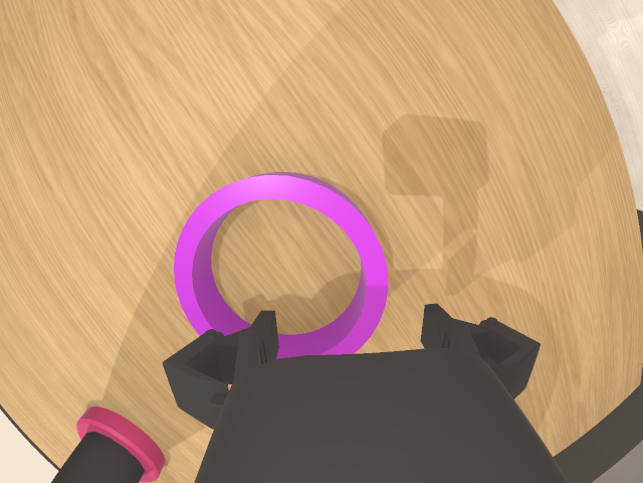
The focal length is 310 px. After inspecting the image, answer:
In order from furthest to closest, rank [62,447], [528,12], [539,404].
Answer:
[62,447], [539,404], [528,12]

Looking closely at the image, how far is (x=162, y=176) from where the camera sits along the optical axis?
139 mm

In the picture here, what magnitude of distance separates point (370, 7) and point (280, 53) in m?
0.048

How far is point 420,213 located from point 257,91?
0.312 ft

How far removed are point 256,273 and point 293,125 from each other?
0.074 m

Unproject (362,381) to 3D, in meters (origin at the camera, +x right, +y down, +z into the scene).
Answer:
(0.009, 0.031, 0.062)

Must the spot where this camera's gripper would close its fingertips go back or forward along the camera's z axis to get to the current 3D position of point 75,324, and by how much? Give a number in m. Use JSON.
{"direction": "forward", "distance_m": 0.032}

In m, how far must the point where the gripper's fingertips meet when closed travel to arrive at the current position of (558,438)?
0.269

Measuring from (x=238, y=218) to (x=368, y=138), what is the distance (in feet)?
0.234

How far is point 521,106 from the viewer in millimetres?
123

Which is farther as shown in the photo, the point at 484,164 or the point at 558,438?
the point at 558,438

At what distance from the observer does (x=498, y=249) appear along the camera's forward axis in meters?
0.144

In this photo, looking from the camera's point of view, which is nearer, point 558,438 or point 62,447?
point 558,438

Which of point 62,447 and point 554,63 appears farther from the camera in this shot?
point 62,447

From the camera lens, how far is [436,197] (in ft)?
0.453

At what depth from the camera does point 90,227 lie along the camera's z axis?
14.8cm

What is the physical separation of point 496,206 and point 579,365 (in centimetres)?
16.2

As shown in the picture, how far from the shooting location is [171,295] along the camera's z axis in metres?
0.157

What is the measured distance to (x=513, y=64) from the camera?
0.385 feet

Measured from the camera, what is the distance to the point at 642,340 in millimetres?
162

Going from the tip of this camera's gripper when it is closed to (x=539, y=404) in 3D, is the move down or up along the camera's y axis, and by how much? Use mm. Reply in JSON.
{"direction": "down", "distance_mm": 88}

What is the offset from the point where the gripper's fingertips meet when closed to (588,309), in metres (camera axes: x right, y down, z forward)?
(0.171, 0.008, 0.016)

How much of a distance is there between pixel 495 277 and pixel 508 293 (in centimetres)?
1.5

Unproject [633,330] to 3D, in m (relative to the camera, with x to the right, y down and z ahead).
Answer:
(0.268, 0.076, 0.158)

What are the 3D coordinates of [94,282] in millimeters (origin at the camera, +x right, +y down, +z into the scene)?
(-144, 26, 158)

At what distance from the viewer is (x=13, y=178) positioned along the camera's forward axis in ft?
0.460

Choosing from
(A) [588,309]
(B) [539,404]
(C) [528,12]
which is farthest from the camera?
(B) [539,404]
